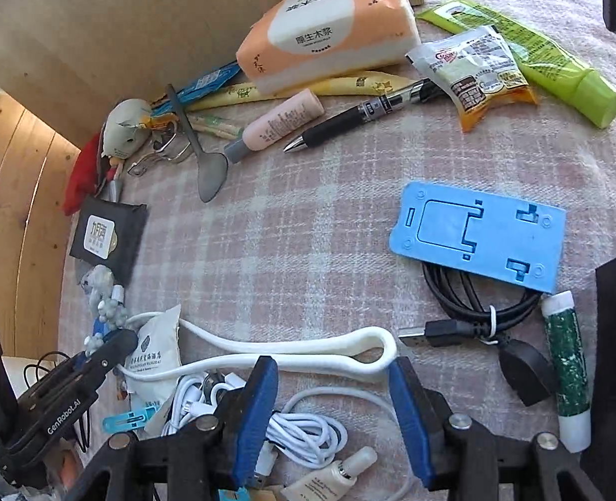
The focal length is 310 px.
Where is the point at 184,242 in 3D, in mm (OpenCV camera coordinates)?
(-95, -7, 225)

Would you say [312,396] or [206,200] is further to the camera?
[206,200]

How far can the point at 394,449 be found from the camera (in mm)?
120

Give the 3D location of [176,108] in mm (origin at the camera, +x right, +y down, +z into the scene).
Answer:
(-122, -132, 246)

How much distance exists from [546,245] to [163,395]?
0.238 m

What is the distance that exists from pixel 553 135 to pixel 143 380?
11.92 inches

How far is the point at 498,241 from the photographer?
107 millimetres

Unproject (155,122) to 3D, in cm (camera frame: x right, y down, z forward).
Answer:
(-14.4, -12.3, 24.8)

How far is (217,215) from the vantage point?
0.213 meters

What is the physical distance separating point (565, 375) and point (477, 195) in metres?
0.085

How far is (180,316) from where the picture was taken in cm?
21.1

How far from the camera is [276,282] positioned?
174 millimetres

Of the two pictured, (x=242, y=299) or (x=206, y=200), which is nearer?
(x=242, y=299)

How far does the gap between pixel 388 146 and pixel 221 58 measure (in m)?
0.212

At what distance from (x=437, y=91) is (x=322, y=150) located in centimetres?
7.7

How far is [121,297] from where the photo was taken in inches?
10.15

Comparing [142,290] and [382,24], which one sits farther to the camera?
[142,290]

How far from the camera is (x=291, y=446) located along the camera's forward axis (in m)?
0.131

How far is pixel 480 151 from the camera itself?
0.436ft

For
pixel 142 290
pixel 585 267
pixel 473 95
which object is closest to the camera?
pixel 585 267

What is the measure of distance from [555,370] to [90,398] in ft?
0.840

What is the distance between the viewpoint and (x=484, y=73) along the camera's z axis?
12.0 cm

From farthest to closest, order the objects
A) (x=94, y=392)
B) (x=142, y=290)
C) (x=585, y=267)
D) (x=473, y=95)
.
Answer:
(x=142, y=290), (x=94, y=392), (x=473, y=95), (x=585, y=267)
